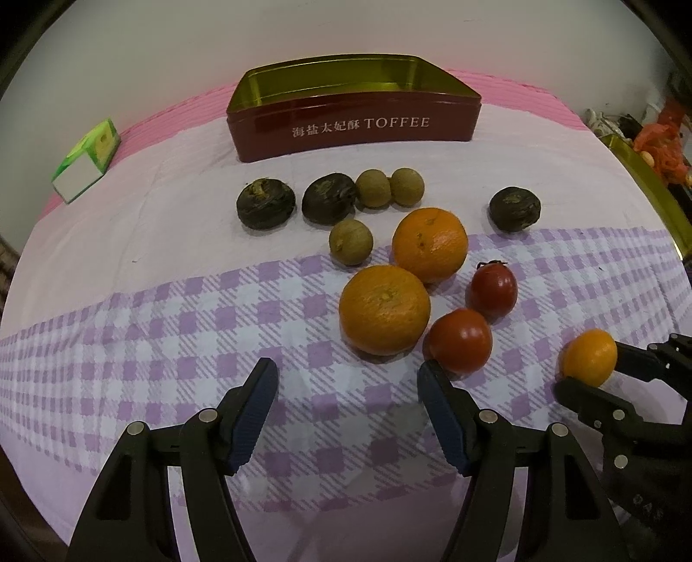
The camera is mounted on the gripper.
I want to know how far the spot at 136,247 is from the camera. Answer in a sentence.
I'd estimate 16.7 centimeters.

I want to know how far the spot at 427,69 is from the camera. Answer in a sentence.
I'd estimate 25.1 centimeters.

I want to know how far the spot at 251,104 is from the camera. Answer in a sentence.
I'd estimate 26.8 centimeters.

I want to know how far the spot at 463,126 is from the camera. Answer in a sentence.
I'd estimate 20.1 centimeters.

I want to know how far the spot at 261,383 is from the camera. Answer in a sentence.
I'd estimate 9.8 centimeters.

